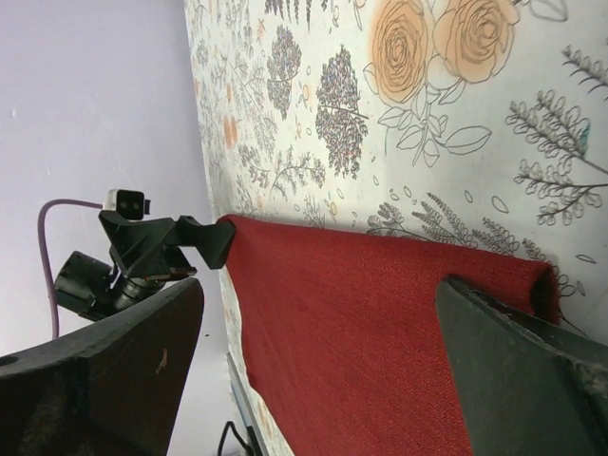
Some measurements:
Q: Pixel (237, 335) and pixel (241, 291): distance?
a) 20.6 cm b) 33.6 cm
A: a
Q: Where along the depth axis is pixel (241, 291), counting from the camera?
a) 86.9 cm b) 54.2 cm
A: b
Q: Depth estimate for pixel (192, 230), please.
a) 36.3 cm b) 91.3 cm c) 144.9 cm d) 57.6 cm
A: d
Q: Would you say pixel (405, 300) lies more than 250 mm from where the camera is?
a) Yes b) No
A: b
